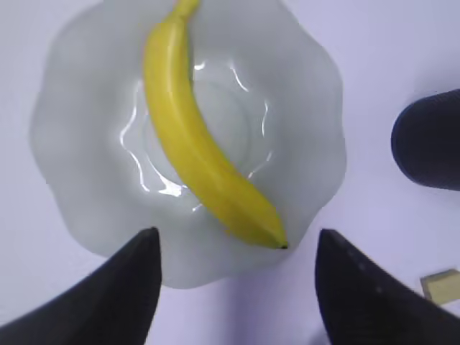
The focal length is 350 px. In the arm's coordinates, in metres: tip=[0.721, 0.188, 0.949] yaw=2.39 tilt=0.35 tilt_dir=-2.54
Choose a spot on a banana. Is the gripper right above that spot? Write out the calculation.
Banana: at (248, 215)
Going straight down, the gripper lands at: (220, 203)
Gap right in the picture ≈ 0.020 m
Gap up in the picture ≈ -0.008 m
Picture right, in the arm's axes = (cos(yaw), sin(yaw)) = (cos(2.39), sin(2.39)) = (-0.731, 0.683)
Picture up, in the arm's axes = (-sin(yaw), cos(yaw)) = (-0.683, -0.731)
Move = gap right * picture right + gap up * picture up = 0.020 * (-0.731, 0.683) + (-0.008) * (-0.683, -0.731) = (-0.009, 0.020) m
New position = tip + move = (0.721, 0.188) + (-0.009, 0.020) = (0.712, 0.208) m
Distance to move = sqrt((-0.009)^2 + 0.020^2) = 0.022 m
Lined up (within 0.02 m)? 0.022 >= 0.02, so no
